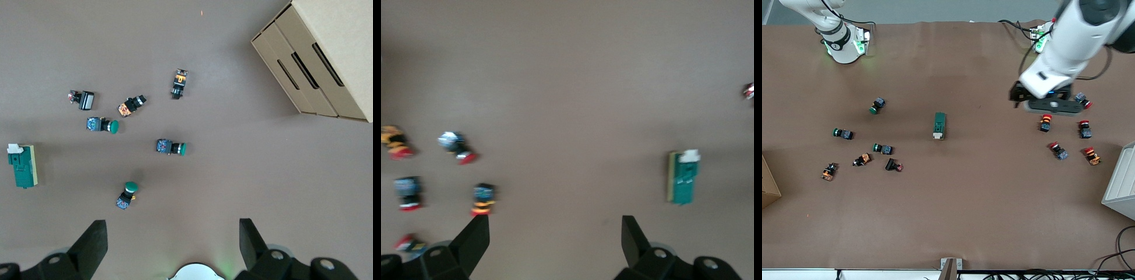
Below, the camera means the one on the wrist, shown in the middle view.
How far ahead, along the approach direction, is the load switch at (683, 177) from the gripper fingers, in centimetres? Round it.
about 35 centimetres

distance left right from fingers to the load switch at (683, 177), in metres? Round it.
0.27 metres to the right

